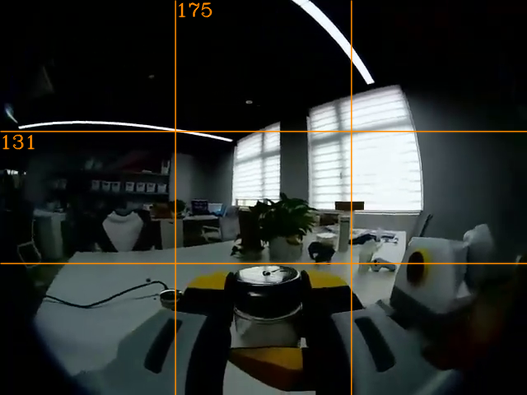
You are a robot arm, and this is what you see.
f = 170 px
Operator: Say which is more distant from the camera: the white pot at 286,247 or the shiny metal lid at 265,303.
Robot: the white pot
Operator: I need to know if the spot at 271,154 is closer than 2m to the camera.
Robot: nope
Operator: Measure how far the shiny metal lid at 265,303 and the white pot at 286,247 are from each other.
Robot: 0.85m
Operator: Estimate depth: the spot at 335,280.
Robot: 0.08m
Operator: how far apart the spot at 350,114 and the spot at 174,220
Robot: 3.19m
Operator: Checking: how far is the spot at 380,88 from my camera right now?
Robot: 1.72m
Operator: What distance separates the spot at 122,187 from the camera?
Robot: 3.41m
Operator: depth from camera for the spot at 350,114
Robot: 2.15m
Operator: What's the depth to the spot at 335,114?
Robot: 2.34m
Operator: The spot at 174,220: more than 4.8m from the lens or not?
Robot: nope
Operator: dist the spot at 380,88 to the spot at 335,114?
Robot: 0.87m
